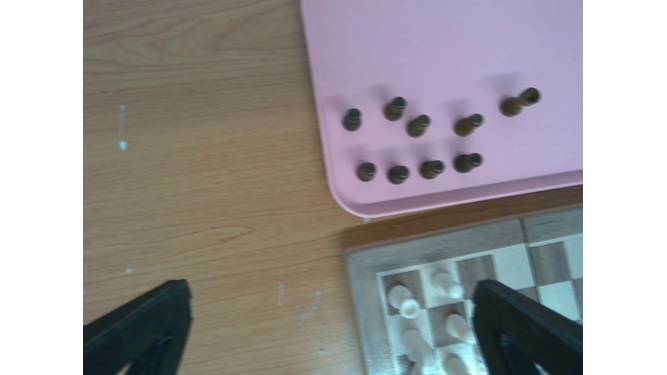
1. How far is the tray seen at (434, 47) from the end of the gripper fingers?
257mm
